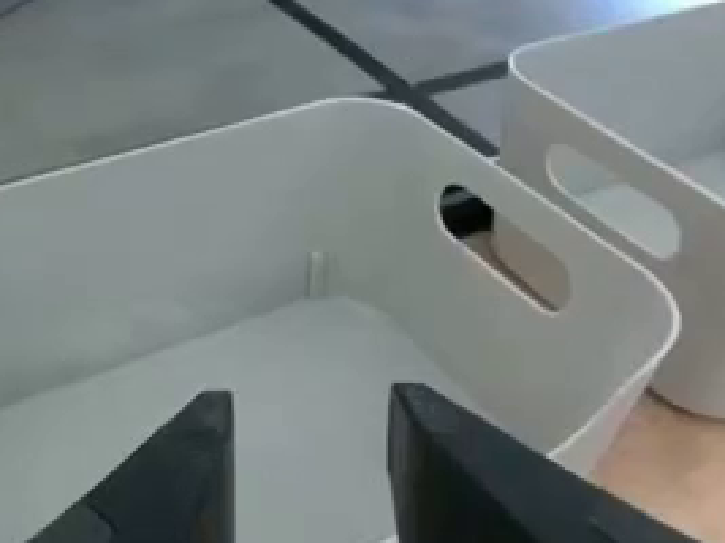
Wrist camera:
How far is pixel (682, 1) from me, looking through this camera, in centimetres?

301.8 centimetres

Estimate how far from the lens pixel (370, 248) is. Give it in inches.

13.1 inches

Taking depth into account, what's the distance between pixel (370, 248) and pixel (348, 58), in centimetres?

221.0 centimetres

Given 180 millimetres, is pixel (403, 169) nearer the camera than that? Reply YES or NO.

NO

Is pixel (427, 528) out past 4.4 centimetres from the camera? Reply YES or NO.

YES

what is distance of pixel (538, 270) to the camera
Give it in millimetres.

350 millimetres

